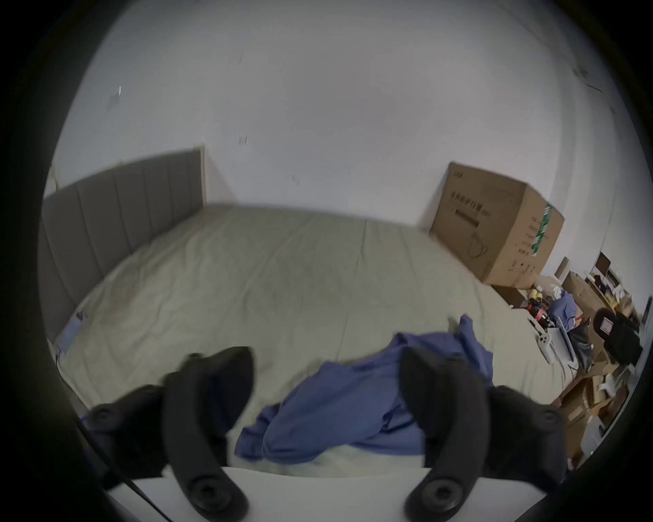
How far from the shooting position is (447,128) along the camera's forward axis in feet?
2.713

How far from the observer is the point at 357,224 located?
99.2 cm

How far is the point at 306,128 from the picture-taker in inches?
34.26

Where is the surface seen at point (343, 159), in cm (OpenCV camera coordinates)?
(9.0, -56.1, 96.7)

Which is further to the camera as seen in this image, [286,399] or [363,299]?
[363,299]

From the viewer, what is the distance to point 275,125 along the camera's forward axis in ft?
2.787

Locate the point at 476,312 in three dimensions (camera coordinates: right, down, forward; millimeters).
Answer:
(509, 172, 512)

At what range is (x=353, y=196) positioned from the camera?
1.083 m

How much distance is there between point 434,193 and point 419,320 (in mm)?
952

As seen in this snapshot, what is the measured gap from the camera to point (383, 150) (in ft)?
3.059

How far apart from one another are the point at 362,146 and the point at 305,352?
1.023 m

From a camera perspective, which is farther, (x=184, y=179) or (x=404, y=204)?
(x=404, y=204)

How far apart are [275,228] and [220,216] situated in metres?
0.332

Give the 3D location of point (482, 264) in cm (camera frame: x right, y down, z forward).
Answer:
(71.6, 1.5, 70.2)

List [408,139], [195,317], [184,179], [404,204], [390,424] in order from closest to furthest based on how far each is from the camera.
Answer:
[390,424] < [195,317] < [184,179] < [408,139] < [404,204]

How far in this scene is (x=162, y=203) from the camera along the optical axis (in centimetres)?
63.3

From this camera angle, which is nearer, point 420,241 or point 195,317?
point 195,317

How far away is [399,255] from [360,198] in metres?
0.492

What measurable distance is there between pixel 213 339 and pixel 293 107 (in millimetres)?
1085

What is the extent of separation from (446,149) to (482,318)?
0.991 m

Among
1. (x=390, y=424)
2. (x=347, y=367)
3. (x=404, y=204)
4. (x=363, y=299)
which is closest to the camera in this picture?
(x=390, y=424)

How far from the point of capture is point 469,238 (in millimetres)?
802

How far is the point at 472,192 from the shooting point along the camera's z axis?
0.777 metres
